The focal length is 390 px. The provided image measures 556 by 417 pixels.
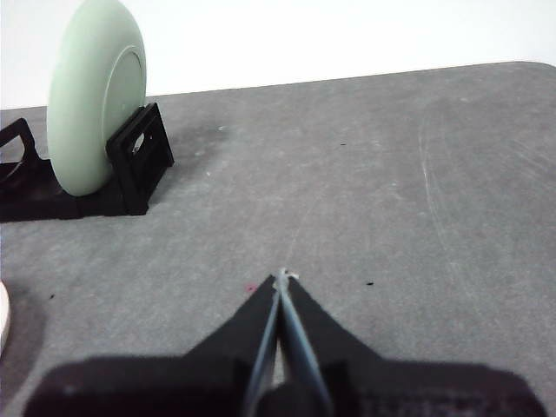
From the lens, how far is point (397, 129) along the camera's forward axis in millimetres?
500

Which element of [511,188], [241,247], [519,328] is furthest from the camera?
[511,188]

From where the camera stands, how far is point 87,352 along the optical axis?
26.1 cm

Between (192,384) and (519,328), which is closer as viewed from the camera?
(192,384)

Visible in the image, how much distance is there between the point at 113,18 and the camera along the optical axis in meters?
0.33

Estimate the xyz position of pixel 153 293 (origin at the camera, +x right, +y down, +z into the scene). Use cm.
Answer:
(-10.1, 6.6, 30.0)

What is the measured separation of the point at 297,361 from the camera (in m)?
0.09

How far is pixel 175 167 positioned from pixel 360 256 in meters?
0.27

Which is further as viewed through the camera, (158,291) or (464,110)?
(464,110)

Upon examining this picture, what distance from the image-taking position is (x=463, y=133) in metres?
0.47

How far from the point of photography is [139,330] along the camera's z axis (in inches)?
10.67

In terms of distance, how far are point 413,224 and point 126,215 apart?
277 mm

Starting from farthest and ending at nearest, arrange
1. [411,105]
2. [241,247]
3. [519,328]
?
[411,105] → [241,247] → [519,328]

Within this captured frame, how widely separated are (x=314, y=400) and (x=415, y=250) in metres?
0.26

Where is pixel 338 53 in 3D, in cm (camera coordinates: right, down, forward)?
(9.2, -26.7, 68.1)

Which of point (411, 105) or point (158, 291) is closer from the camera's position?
point (158, 291)

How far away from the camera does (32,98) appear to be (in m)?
0.73

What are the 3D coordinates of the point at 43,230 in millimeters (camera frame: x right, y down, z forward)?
(-238, 23, 387)

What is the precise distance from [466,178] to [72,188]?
37.5 cm

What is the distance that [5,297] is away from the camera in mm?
283

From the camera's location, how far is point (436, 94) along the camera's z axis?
58.9cm

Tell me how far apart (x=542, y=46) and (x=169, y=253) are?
2.300ft

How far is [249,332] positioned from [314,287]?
0.21 m
